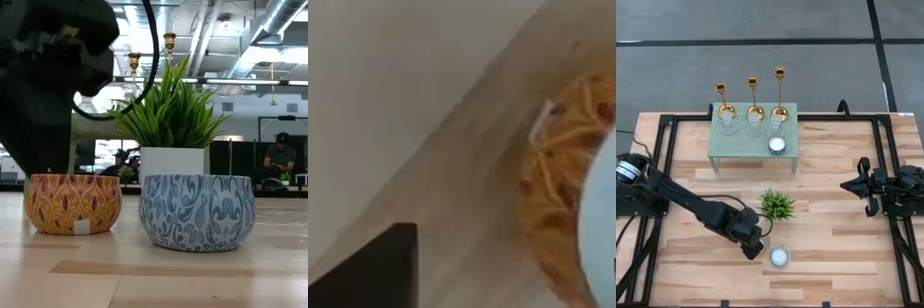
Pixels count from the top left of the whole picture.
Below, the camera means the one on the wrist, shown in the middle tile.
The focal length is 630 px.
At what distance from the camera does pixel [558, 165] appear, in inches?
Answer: About 4.6 inches
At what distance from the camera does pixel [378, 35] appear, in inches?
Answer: About 5.2 inches
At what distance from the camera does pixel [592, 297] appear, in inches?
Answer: About 4.6 inches
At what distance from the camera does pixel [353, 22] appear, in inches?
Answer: About 5.2 inches
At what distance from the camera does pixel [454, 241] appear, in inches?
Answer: About 5.7 inches
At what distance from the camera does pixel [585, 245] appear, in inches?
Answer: About 4.5 inches
